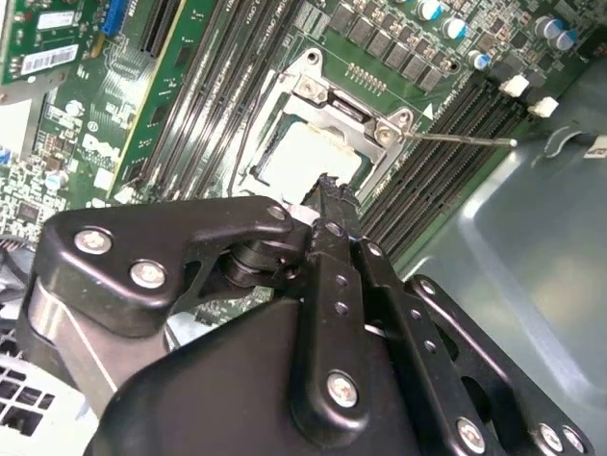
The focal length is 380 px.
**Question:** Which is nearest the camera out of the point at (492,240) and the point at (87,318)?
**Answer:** The point at (87,318).

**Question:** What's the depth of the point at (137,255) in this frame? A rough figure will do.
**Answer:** About 7 centimeters.

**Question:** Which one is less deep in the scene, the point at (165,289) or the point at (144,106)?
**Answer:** The point at (165,289).

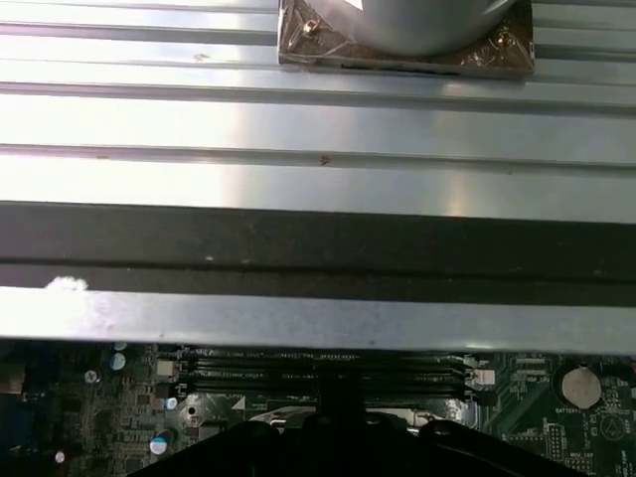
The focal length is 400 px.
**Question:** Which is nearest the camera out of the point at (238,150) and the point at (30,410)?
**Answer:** The point at (30,410).

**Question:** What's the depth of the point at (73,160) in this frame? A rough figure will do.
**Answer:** About 23 centimeters.

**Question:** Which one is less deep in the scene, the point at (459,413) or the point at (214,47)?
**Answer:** The point at (459,413).

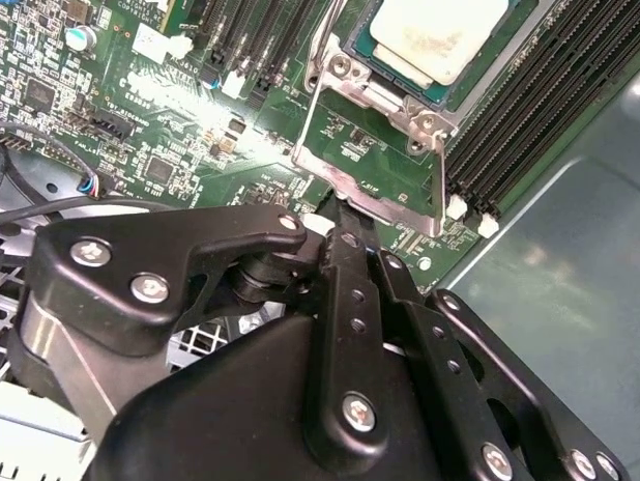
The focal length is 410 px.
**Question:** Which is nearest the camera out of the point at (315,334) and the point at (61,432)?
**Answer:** The point at (315,334).

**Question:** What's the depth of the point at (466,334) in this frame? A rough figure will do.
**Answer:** About 11 centimeters.

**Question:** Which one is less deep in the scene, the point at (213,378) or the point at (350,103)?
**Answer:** The point at (213,378).

